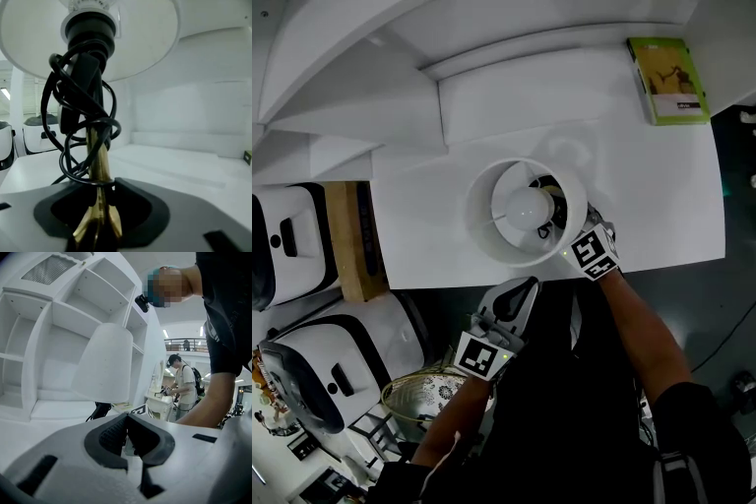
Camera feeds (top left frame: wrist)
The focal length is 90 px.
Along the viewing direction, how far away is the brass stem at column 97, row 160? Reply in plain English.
From the viewpoint of this photo, the brass stem at column 97, row 160 is 8 cm away.
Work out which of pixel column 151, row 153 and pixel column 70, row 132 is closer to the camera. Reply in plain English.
The nearer to the camera, of pixel column 151, row 153 and pixel column 70, row 132, is pixel column 70, row 132.
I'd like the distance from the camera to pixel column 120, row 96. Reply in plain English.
The depth of pixel column 120, row 96 is 47 cm.
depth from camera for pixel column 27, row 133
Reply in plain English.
The distance between the lens and pixel column 27, row 133 is 60 cm.
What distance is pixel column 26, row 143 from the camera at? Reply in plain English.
Pixel column 26, row 143 appears at a camera distance of 60 cm.
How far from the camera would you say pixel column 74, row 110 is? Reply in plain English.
Pixel column 74, row 110 lies at roughly 8 cm from the camera.
